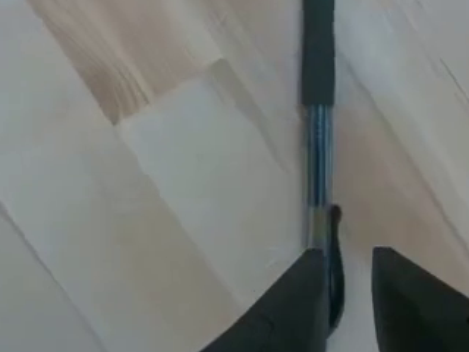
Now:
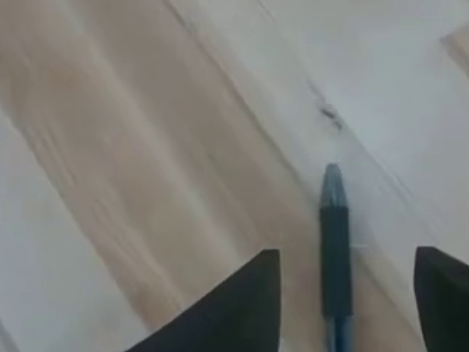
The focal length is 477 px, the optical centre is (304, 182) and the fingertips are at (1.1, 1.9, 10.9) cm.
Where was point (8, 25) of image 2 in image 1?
out of view
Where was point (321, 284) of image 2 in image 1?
[300, 73]
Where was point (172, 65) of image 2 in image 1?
out of view
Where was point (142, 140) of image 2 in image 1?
out of view
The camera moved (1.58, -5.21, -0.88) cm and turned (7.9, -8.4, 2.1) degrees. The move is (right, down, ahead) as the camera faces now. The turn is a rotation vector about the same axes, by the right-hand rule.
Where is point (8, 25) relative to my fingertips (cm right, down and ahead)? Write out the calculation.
Same point in image 1: out of view, so can't triangulate
Depth by eye ~ 19.0 cm
Right of the camera ~ -12.0 cm
Down from the camera ~ -6.3 cm
From the fingertips = (right, down, depth) - fingertips = (-12.0, -6.3, 19.0) - (1.1, 1.9, 10.9) = (-13.1, -8.2, 8.1) cm
Between the fingers? no
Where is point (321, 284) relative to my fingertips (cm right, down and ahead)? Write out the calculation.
Same point in image 1: (300, 73)
Lens distortion: small
Without the rotation = (300, 73) rotated by (-7.9, 8.4, -2.1) degrees = (367, 139)
Parallax in y = 139 - 284 = -145 px
Pixels from centre = 139 - 182 = -43 px
Depth = (focal length * move down - pixels from centre * move ahead) / parallax = (477 * (-5.21) - (-43) * (-0.88)) / (-145) = (-2485.17 - 37.84) / (-145) = -2523.01 / (-145) = 17.4 cm
Right of the camera = (x - centre x) * depth / focal length = (321 - 304) * 17.4 / 477 = 0.6 cm
Down from the camera = (y - centre y) * depth / focal length = (284 - 182) * 17.4 / 477 = 3.7 cm
From the fingertips = (right, down, depth) - fingertips = (0.6, 3.7, 17.4) - (1.1, 1.9, 10.9) = (-0.5, 1.8, 6.5) cm
Between the fingers? no
